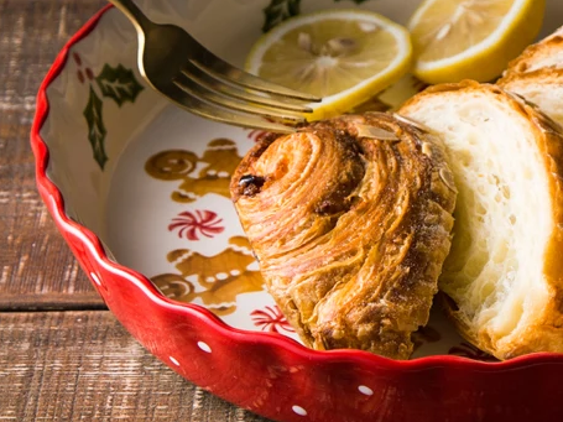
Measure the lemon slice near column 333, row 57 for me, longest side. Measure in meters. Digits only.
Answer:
0.059
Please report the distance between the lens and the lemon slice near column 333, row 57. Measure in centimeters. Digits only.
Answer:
63.4
